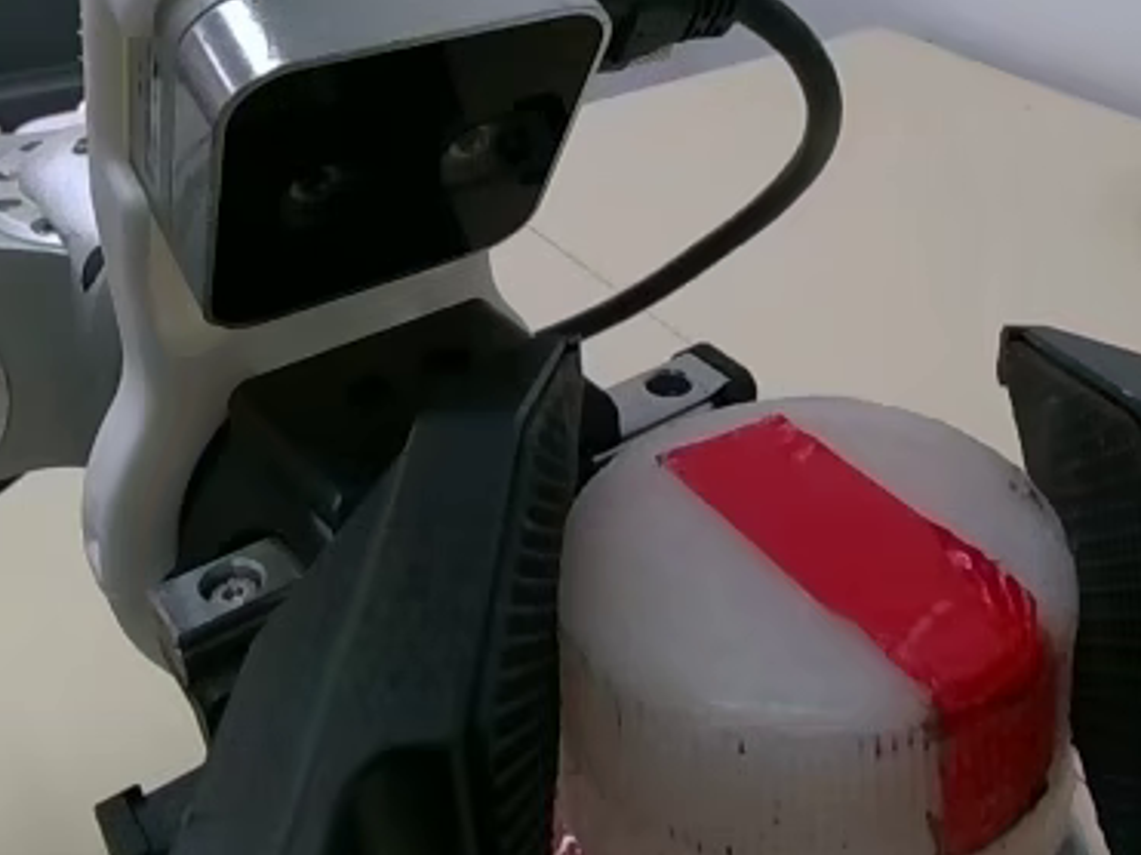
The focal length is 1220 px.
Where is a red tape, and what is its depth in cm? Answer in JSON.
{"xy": [887, 567], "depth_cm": 8.3}
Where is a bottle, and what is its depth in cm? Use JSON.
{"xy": [819, 795], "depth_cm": 7.5}
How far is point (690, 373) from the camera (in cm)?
16.0
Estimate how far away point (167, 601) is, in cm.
14.0
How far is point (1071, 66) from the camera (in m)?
0.769
